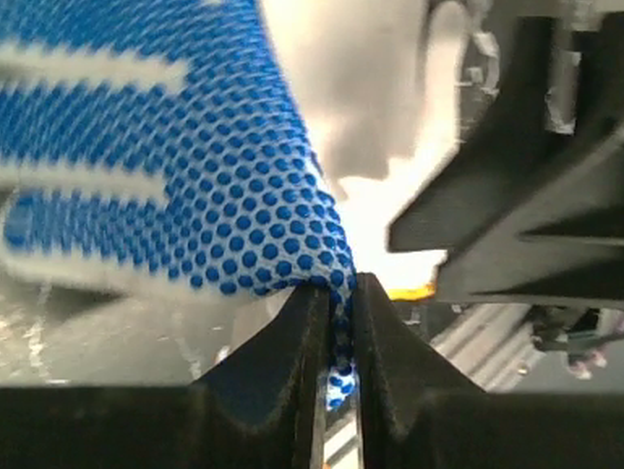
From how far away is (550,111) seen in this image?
0.876 feet

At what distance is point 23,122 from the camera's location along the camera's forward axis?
163 mm

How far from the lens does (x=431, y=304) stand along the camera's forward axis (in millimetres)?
394

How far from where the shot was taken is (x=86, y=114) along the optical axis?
154mm

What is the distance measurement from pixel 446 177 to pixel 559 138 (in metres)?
0.05

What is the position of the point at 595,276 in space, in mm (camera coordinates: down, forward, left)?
(15, 220, -100)

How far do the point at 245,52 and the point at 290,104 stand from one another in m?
0.02

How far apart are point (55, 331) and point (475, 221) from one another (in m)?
0.17

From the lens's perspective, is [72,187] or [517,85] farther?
[517,85]

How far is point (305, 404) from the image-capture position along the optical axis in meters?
0.07

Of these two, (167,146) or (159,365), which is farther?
(159,365)

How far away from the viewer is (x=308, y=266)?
13.0cm

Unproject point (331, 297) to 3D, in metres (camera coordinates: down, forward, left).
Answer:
(0.013, 0.130, -0.004)

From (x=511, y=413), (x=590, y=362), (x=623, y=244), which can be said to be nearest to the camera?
(x=511, y=413)

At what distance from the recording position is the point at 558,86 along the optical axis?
265mm

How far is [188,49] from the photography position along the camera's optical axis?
14.9 centimetres
